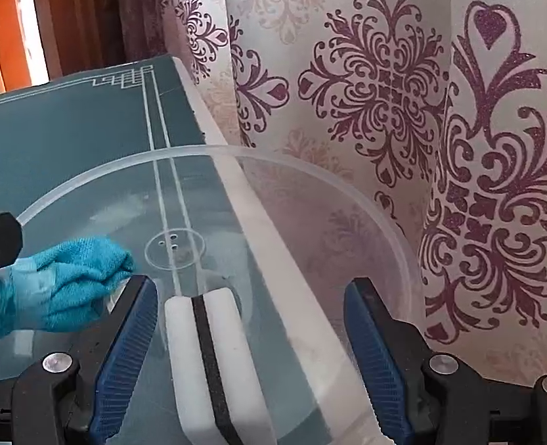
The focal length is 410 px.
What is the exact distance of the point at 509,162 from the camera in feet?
0.390

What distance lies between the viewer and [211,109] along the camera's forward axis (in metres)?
0.451

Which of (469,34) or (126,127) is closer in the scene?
(469,34)

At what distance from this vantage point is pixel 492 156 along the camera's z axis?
4.78 inches

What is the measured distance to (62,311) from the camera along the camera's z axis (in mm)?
159

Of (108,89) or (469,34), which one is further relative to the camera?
(108,89)

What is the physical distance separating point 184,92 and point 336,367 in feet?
1.165

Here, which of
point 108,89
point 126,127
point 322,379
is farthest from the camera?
point 108,89

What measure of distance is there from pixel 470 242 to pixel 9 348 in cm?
21.7

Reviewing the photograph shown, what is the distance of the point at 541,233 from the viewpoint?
12.6cm

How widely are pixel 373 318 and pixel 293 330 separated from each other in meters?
0.104

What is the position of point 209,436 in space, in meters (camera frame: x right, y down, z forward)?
(-0.019, 0.069, 0.117)

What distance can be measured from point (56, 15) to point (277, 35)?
2.191ft

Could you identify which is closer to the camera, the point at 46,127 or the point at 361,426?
the point at 361,426

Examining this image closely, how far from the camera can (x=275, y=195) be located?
263 millimetres

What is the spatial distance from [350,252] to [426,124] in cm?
9.2

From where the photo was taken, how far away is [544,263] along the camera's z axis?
13.1 centimetres

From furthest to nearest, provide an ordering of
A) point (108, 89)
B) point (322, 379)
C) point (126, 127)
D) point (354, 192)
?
point (108, 89)
point (126, 127)
point (354, 192)
point (322, 379)

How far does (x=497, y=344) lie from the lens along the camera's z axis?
0.164 meters

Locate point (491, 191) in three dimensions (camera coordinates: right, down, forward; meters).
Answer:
(0.078, -0.009, 0.129)

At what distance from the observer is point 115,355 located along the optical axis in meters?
0.083

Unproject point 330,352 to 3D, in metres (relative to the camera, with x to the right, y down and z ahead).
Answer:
(0.027, 0.062, 0.185)

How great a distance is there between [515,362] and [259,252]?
0.156 m
